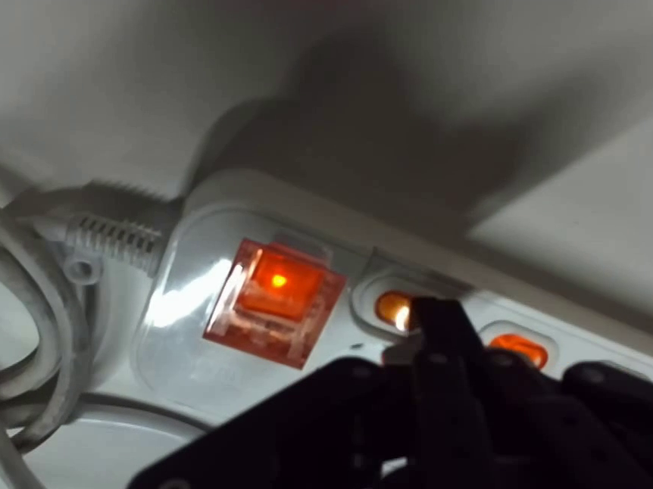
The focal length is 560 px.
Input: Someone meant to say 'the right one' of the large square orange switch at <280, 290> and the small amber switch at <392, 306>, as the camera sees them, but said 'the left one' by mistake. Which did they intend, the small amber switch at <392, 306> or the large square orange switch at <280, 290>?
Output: The small amber switch.
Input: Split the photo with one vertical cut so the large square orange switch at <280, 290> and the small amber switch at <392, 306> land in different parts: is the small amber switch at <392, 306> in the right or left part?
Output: Right.
